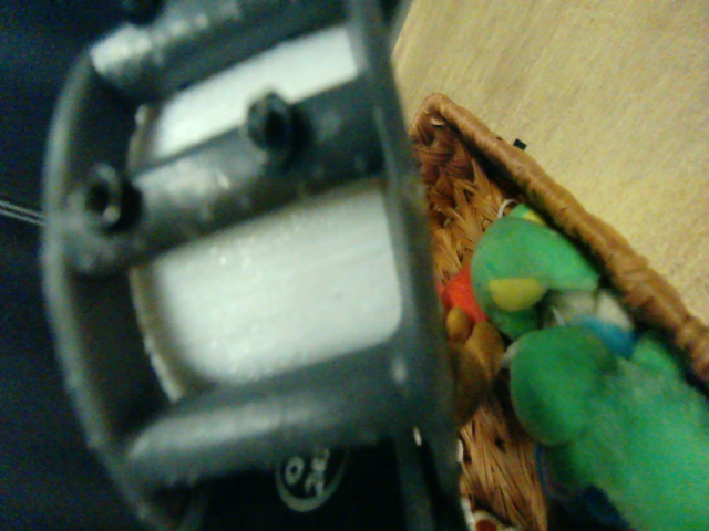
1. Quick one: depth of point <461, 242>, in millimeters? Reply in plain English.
Point <461, 242> is at a depth of 267 millimeters.
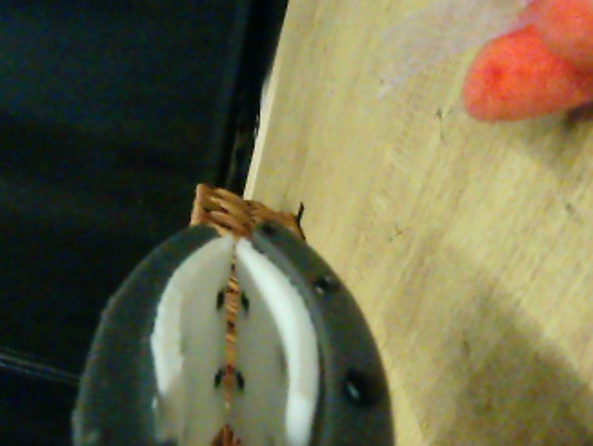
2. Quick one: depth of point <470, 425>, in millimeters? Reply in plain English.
Point <470, 425> is at a depth of 145 millimeters.
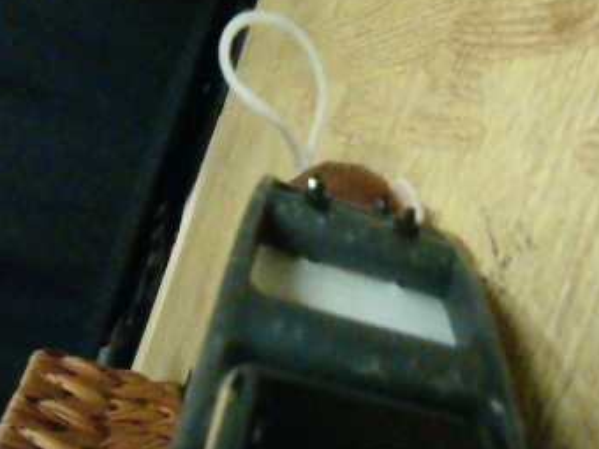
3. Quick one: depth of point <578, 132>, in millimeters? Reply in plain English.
Point <578, 132> is at a depth of 84 millimeters.
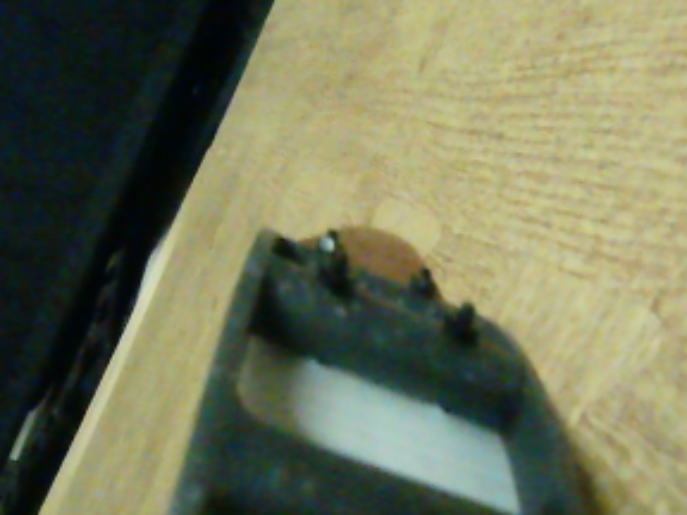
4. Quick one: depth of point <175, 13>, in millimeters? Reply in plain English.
Point <175, 13> is at a depth of 719 millimeters.
